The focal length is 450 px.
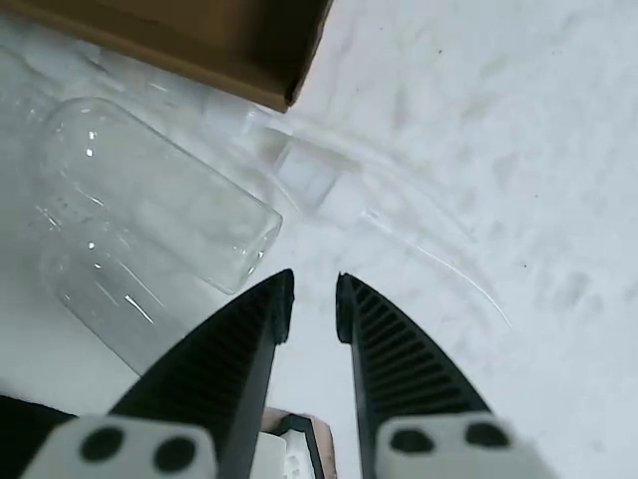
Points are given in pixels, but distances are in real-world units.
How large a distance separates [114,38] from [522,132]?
156mm

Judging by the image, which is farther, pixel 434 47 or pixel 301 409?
pixel 301 409

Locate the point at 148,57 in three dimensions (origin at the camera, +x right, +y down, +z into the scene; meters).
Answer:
(-0.053, -0.053, 0.132)

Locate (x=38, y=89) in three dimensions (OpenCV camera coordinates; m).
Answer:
(-0.121, -0.063, 0.188)

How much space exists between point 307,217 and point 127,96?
91 millimetres

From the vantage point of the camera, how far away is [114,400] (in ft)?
0.853

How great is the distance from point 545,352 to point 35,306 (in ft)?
0.874

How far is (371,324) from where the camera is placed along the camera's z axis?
0.372 feet

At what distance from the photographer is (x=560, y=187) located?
0.652ft

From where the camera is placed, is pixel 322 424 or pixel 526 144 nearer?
pixel 526 144

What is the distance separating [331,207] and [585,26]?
0.396ft

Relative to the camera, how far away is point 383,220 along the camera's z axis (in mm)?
207

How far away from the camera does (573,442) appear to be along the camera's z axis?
0.259 metres

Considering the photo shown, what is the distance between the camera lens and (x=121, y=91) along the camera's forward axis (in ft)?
0.612

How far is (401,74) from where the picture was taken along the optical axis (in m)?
0.181

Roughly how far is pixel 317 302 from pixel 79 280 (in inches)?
4.72

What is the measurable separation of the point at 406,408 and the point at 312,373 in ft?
0.548

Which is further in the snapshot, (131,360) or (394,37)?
(131,360)

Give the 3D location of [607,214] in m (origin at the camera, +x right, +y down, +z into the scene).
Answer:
(0.125, -0.012, 0.203)

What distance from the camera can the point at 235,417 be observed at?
8.4cm

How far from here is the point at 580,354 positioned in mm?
234
